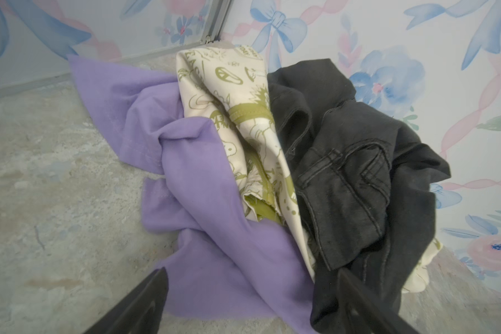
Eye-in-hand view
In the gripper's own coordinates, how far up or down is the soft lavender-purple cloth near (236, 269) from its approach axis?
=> 6.2 centimeters down.
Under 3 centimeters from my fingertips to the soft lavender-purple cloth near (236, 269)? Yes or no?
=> No.
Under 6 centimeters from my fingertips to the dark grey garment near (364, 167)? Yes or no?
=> No.
